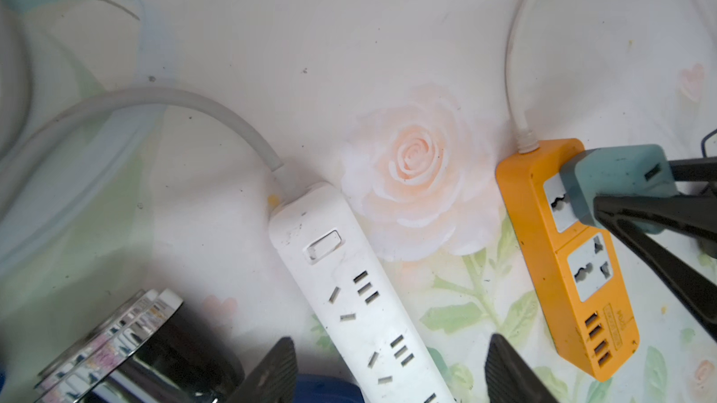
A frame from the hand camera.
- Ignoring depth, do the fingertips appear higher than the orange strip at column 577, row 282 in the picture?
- No
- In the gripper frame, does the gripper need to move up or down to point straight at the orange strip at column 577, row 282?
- Down
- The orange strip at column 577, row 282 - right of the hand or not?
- Yes
